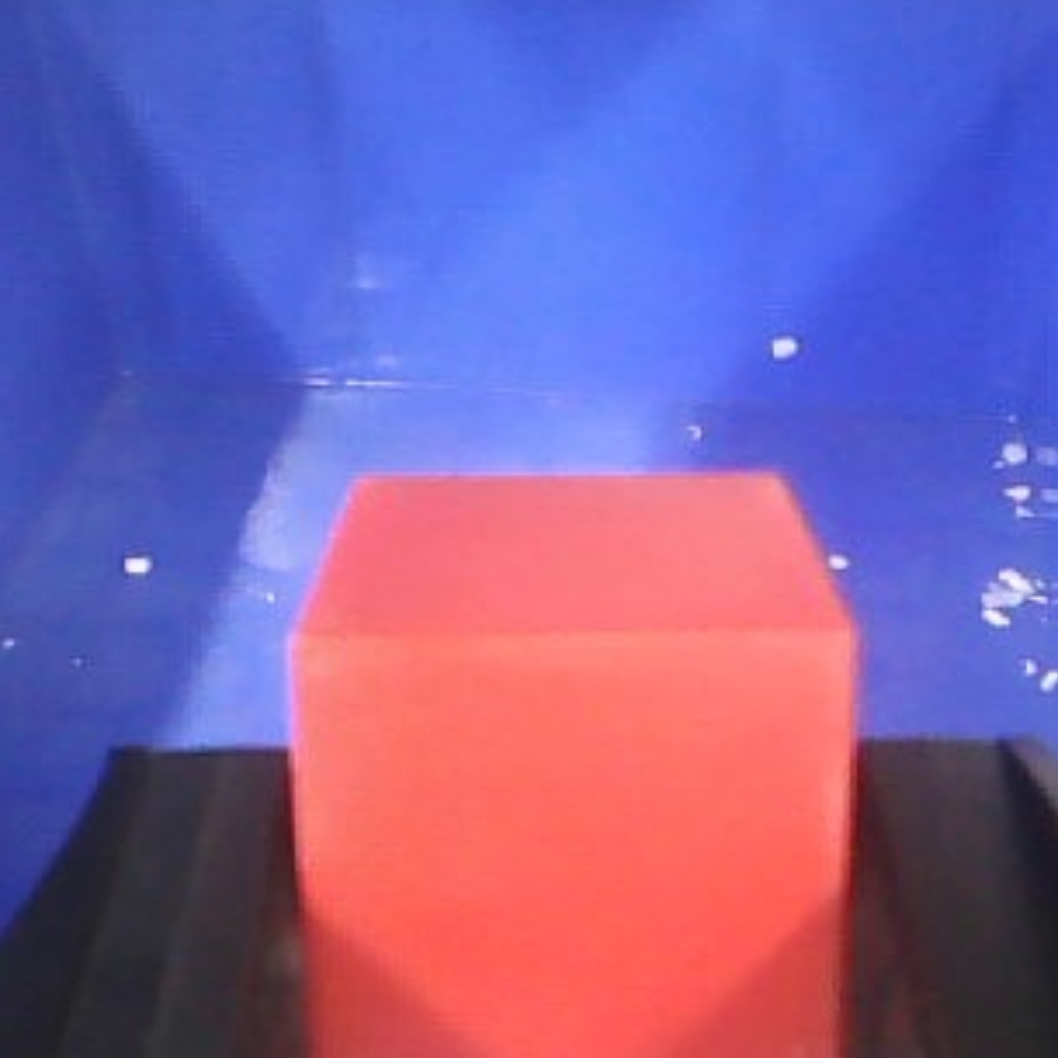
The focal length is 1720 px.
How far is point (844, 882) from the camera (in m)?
0.108
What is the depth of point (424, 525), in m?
0.122
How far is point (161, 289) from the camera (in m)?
0.577
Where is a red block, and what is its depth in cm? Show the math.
Pixel: (574, 688)
Opposite edges: (296, 801), (848, 795)
Apparent span = sqrt((848 - 296)**2 + (801 - 795)**2) = 552 px
Physical span ~ 3.4 cm
Depth = focal length * physical span / apparent span = 1720 * 3.4 / 552 = 10.6 cm
